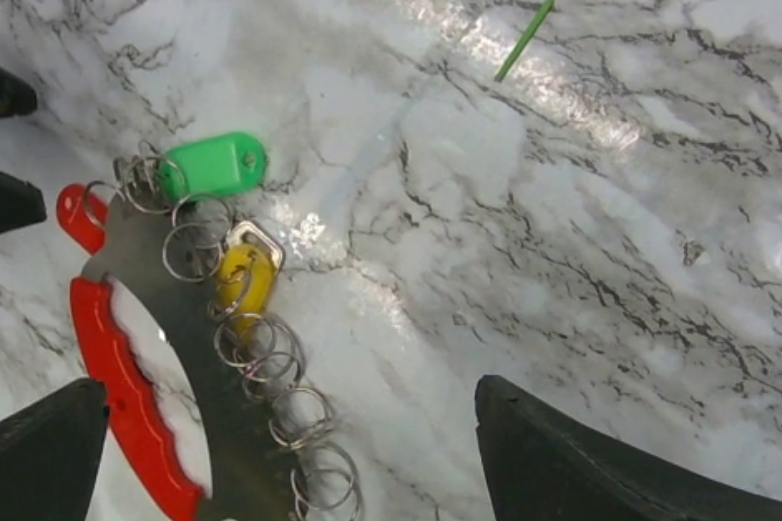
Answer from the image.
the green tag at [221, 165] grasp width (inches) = 1
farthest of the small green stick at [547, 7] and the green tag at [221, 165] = green tag
